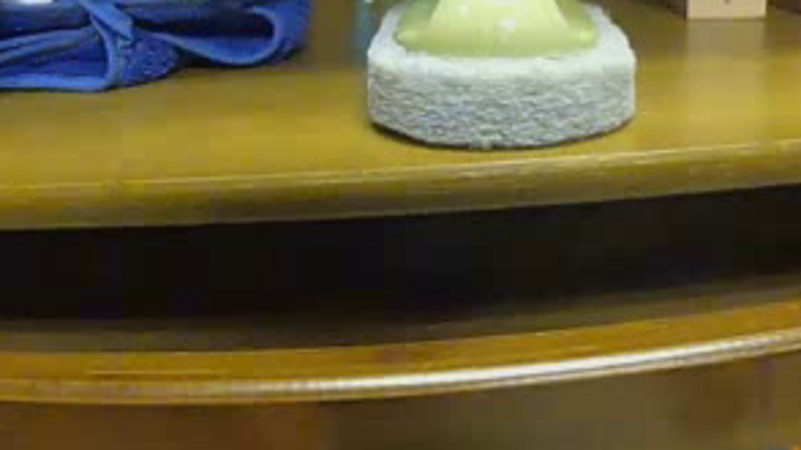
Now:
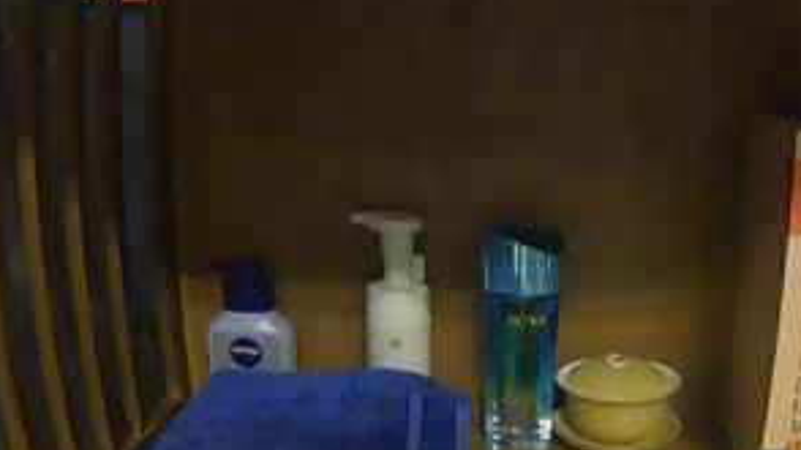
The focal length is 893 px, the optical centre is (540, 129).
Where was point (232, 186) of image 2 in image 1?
out of view
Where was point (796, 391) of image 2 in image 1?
out of view
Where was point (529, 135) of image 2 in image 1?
out of view
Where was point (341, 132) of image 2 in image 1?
out of view
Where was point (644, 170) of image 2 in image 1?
out of view
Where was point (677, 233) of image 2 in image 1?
out of view
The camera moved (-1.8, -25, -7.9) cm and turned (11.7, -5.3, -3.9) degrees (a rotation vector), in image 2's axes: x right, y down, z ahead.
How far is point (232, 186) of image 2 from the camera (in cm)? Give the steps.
In image 1: out of view, so can't triangulate
Depth ≈ 62.7 cm
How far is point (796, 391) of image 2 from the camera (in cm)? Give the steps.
In image 1: out of view, so can't triangulate
Depth ≈ 48.6 cm
